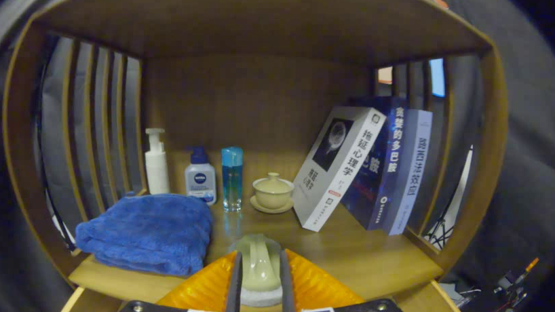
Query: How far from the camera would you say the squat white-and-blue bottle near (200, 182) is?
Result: ~419mm
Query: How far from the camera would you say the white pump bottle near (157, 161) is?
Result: ~394mm
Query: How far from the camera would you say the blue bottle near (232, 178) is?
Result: ~408mm
